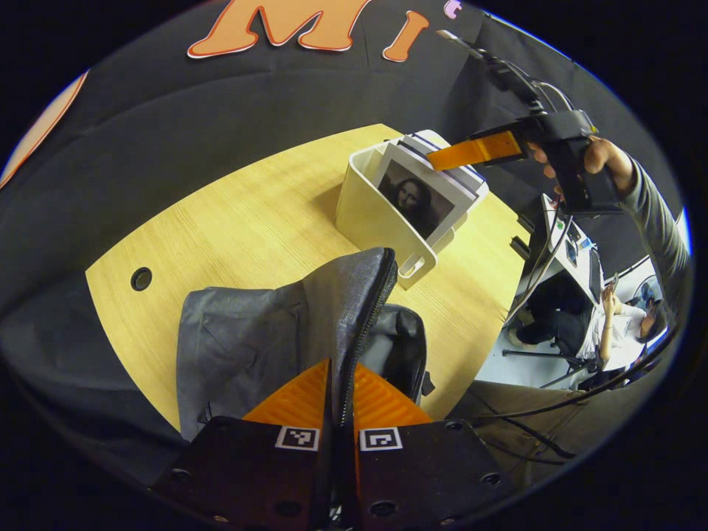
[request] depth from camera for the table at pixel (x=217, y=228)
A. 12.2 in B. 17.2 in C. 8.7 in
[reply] B
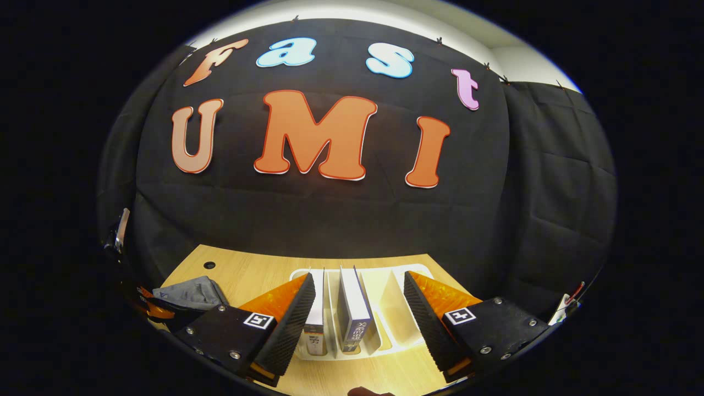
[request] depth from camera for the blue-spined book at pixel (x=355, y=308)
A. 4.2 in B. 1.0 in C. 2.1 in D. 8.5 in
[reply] D
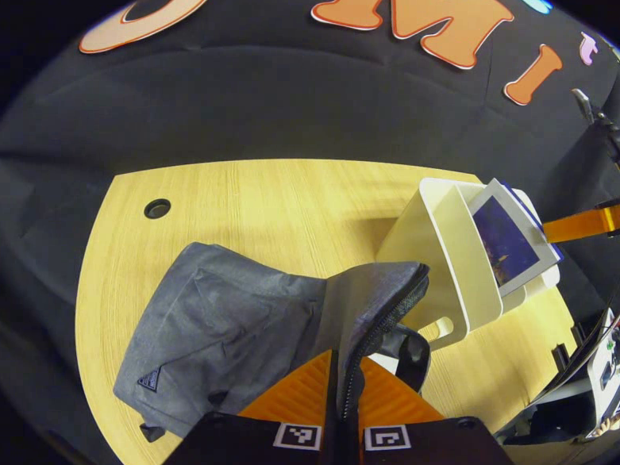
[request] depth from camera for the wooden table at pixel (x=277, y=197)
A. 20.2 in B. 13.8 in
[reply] A
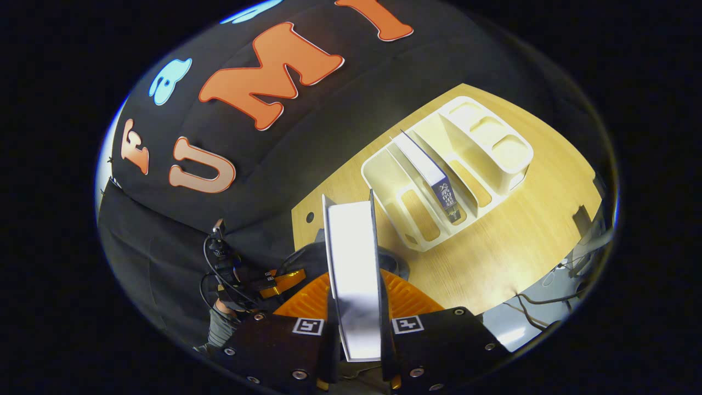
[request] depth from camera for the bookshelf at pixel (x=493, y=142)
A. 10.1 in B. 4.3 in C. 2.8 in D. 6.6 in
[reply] A
